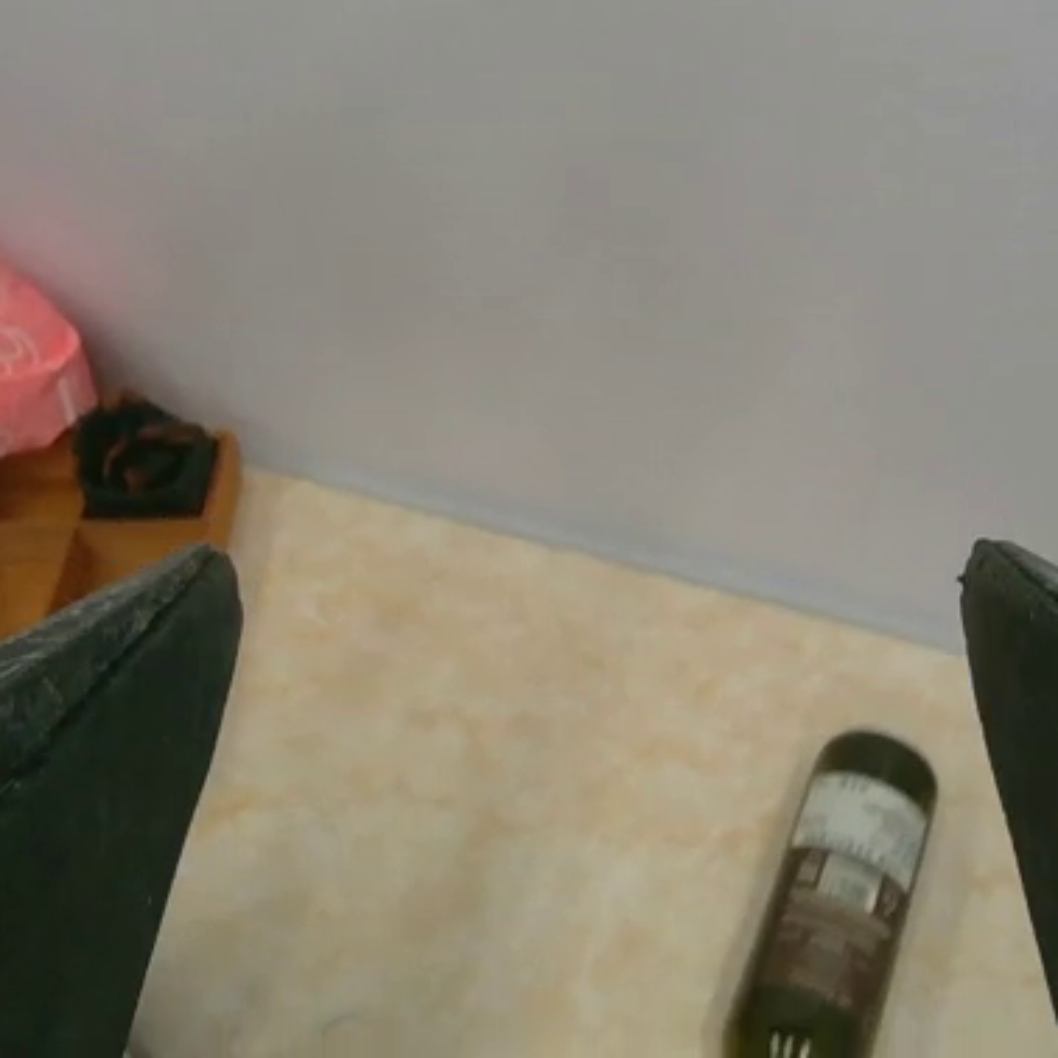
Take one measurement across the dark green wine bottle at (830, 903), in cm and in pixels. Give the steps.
Physical span ≈ 6.7 cm
Edge pixels: (776, 886), (901, 927)
Apparent span = √((901 - 776)² + (927 - 886)²) = 132 px
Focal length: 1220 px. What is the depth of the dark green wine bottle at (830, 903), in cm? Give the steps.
Depth = focal length × physical span / apparent span = 1220 × 6.7 / 132 = 61.9 cm
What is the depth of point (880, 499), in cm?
78.3
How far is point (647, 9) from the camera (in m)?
0.606
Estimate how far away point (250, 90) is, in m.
0.705
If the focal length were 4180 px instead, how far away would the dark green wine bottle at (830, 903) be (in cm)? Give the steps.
Depth = focal length × physical span / apparent span = 4180 × 6.7 / 132 = 212.2 cm
